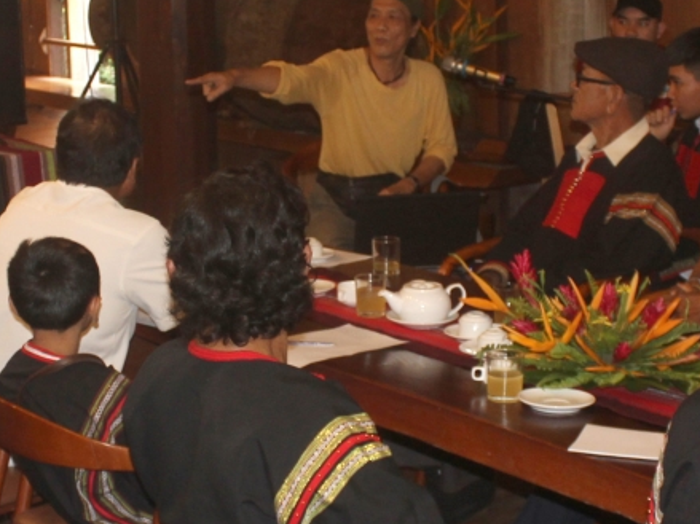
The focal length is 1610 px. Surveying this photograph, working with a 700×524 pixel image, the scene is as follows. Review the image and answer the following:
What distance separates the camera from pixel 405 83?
639 cm

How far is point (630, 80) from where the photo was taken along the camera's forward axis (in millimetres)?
4622

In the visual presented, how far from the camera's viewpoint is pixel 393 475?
8.25 feet

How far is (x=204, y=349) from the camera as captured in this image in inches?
106

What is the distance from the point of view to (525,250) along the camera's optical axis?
15.0ft

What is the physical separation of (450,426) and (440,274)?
1.09 meters

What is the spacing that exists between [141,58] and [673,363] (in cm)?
610

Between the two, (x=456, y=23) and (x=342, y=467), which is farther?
(x=456, y=23)

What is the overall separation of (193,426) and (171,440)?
0.21ft

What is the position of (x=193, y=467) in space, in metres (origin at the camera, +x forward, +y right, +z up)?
(2.58, -0.25, -0.33)

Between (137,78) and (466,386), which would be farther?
(137,78)

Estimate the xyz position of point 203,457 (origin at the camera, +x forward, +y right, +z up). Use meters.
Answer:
(2.55, -0.23, -0.31)

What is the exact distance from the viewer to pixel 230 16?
956cm

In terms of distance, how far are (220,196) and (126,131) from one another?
4.91 ft

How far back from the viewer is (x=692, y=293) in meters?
3.95

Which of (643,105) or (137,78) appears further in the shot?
(137,78)

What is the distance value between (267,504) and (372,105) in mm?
4007

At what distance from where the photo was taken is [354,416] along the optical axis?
251 cm

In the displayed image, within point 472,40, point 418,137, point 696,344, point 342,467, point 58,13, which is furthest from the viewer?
point 58,13

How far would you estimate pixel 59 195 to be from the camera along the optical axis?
4.10 meters

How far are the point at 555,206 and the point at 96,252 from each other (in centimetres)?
153

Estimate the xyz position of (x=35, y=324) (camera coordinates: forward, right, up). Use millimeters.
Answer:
(3418, -662, -132)

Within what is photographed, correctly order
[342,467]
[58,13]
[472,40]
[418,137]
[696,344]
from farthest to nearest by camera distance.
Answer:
[58,13], [472,40], [418,137], [696,344], [342,467]
